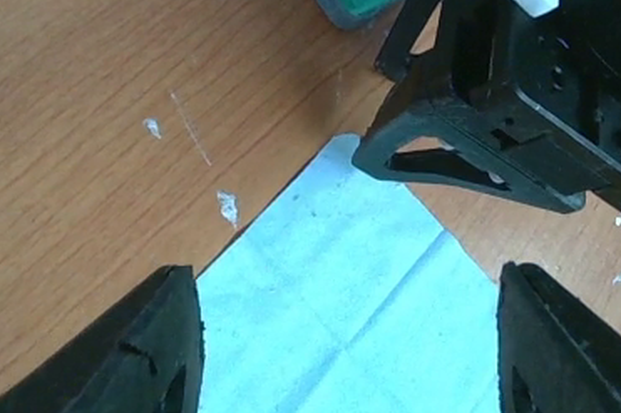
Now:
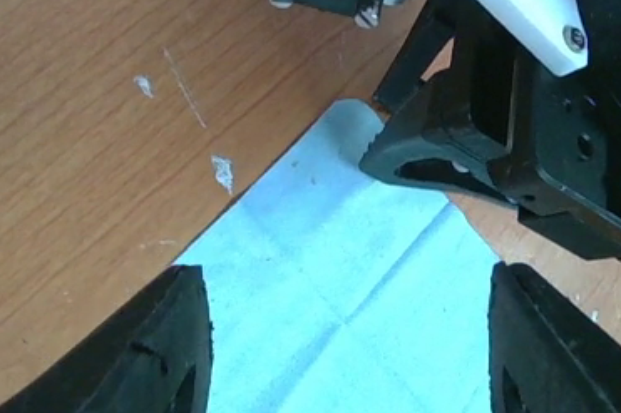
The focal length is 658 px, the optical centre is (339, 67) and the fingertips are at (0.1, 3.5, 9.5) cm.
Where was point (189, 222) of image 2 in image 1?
[197, 255]
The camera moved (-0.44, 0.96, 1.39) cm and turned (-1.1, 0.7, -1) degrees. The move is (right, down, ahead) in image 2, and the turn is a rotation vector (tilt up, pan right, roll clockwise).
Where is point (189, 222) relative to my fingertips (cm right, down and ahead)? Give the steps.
Same point in image 1: (197, 255)
Lens distortion: small, but the point shifts too little to triangulate reliably
Depth ≈ 20.8 cm
Right of the camera = (x - centre x) · depth / focal length = (189 - 339) · 20.8 / 658 = -4.7 cm
Down from the camera = (y - centre y) · depth / focal length = (222 - 67) · 20.8 / 658 = 4.9 cm
Offset = (right, down, depth) - fingertips = (-4.7, 4.9, 20.8) - (0.1, 3.5, 9.5) = (-4.8, 1.4, 11.3) cm
If I closed now, would that point be between the fingertips? no
